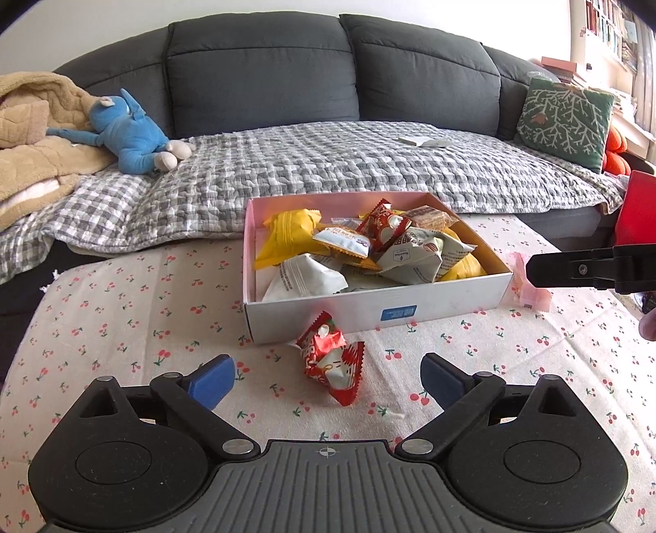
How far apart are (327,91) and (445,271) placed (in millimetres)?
740

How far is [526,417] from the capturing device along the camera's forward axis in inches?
2.46

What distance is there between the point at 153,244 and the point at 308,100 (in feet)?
2.092

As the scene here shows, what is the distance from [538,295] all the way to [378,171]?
0.935 ft

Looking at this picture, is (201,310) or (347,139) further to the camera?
(347,139)

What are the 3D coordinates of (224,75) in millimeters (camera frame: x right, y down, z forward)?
(-288, -573, 666)

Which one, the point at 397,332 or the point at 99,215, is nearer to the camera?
the point at 397,332

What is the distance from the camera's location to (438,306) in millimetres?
259

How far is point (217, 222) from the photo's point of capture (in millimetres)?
375

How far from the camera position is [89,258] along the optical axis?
13.62 inches

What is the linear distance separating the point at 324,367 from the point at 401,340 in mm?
81

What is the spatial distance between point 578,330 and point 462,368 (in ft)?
0.555

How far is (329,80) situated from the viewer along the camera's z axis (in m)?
0.757

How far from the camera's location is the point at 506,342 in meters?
0.246

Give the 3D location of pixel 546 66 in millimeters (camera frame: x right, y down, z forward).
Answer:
(1166, -1163, 1000)

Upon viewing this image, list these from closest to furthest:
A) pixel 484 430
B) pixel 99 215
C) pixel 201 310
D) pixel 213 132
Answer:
pixel 484 430
pixel 201 310
pixel 99 215
pixel 213 132

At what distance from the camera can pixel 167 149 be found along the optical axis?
52.0 cm

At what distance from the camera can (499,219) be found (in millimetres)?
464

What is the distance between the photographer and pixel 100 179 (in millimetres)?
463

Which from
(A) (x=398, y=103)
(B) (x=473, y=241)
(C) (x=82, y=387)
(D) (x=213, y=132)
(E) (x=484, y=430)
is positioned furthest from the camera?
(A) (x=398, y=103)

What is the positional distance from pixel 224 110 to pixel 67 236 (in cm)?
56.2

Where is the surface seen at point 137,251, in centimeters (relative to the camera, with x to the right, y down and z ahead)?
(-26.2, -4.4, 35.8)

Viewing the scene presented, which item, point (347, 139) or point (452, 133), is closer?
point (347, 139)
